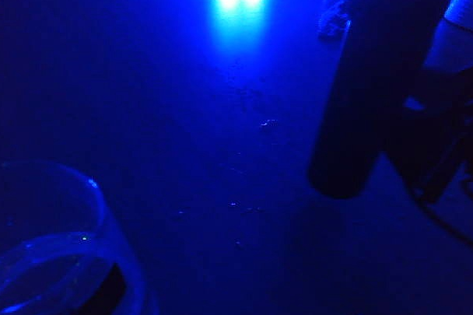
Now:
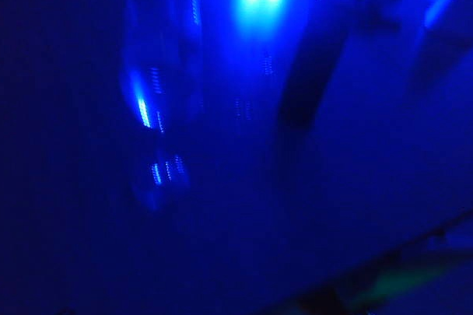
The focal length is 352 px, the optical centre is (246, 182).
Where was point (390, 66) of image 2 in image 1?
hidden
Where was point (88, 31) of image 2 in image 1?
[12, 118]
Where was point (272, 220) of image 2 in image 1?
out of view
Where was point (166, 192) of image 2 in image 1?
out of view
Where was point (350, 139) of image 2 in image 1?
[400, 227]
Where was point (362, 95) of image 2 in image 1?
hidden
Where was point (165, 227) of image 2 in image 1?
out of view
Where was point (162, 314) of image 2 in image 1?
out of view
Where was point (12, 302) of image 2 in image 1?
out of view
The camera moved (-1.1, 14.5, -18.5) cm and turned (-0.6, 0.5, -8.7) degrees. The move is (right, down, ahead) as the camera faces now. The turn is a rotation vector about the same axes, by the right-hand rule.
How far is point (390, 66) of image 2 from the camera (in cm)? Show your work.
In image 1: hidden, so can't triangulate
Estimated depth: about 79.2 cm
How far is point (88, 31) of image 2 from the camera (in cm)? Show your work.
In image 1: (12, 118)
Lens distortion: small
Without the rotation = (12, 118) rotated by (0.6, -0.5, 8.7) degrees = (20, 79)
Disparity in x = 20 - 88 = -68 px
Pixels from centre = 20 - 246 = -226 px
Depth = (focal length * move right - pixels from centre * move ahead) / disparity = (352 * (-1.1) - (-226) * (-18.5)) / (-68) = (-387.2 - 4181) / (-68) = -4568.2 / (-68) = 67.2 cm
